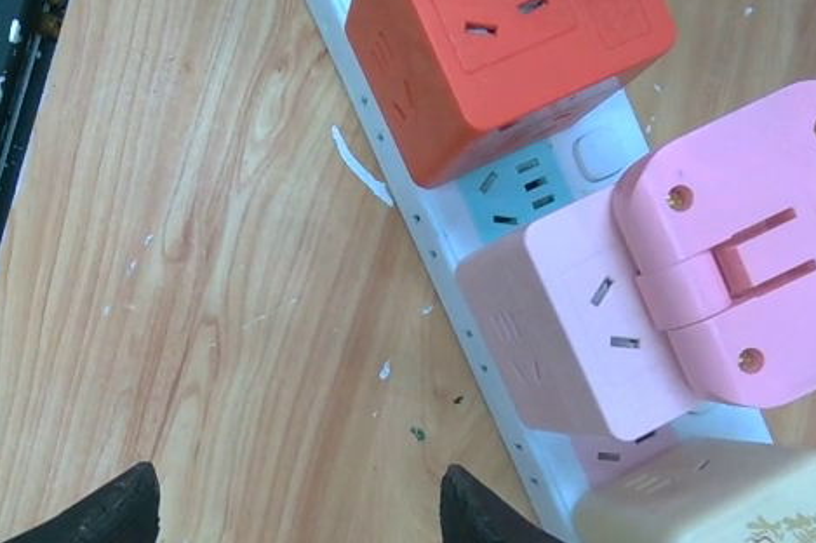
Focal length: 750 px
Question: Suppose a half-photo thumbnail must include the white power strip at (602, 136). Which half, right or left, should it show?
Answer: right

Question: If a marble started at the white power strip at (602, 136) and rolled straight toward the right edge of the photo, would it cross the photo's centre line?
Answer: no

